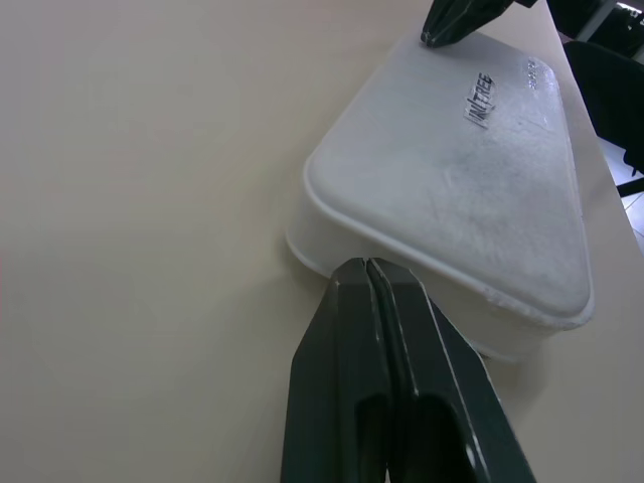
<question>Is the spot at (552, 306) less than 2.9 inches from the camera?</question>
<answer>No.</answer>
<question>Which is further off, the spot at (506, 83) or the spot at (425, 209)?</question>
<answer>The spot at (506, 83).</answer>
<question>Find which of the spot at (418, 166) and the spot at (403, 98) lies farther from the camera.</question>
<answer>The spot at (403, 98).</answer>
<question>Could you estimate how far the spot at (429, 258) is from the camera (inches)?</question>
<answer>Approx. 3.8 inches.</answer>
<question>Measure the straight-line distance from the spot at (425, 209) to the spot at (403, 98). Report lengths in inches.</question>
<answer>Approx. 2.3 inches.</answer>
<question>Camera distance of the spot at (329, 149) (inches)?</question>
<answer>Approx. 4.4 inches.</answer>
